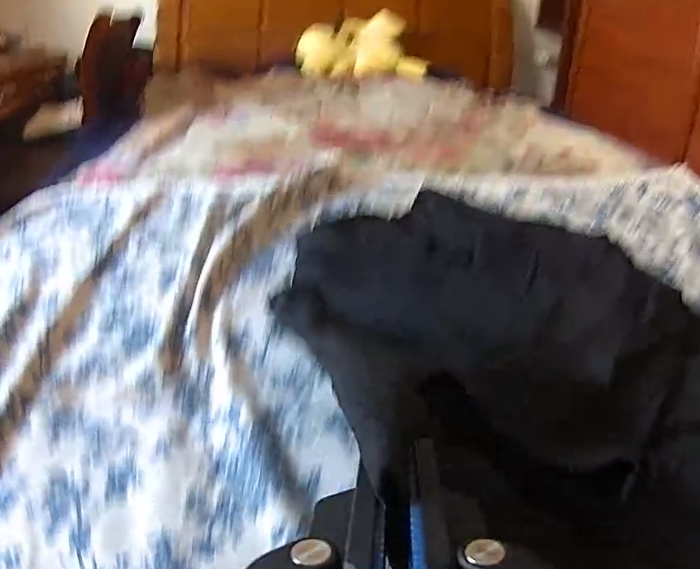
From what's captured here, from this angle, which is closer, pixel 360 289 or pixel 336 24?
pixel 360 289

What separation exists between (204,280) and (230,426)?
21.0 cm

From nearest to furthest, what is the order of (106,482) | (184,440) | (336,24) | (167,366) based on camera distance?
(106,482) → (184,440) → (167,366) → (336,24)

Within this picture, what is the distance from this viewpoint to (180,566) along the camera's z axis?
0.22 m

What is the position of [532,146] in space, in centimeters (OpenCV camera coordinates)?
(45.2, -35.6, 117.0)

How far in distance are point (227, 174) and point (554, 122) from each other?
1.00 metres

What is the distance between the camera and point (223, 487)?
28.8 cm

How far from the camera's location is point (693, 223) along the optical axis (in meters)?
0.74

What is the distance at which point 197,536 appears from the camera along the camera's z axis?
247 millimetres

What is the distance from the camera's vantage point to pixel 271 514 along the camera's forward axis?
0.26 metres

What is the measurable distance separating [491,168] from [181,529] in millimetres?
906

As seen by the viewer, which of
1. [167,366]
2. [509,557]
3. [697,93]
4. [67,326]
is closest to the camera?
[509,557]

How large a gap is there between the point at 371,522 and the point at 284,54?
1.94 metres

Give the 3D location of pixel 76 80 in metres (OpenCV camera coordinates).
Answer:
(-1.039, -0.780, 1.566)

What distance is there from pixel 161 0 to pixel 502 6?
1.42m

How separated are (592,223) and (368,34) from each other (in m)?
1.34

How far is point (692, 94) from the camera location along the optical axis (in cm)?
106.4

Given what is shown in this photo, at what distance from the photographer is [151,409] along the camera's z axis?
354mm

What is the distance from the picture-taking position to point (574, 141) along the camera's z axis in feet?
3.67

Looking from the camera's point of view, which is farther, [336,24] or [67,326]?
[336,24]

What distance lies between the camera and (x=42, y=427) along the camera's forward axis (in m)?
0.32

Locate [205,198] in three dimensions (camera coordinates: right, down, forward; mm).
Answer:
(-222, -133, 737)

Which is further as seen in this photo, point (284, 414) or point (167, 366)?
point (167, 366)
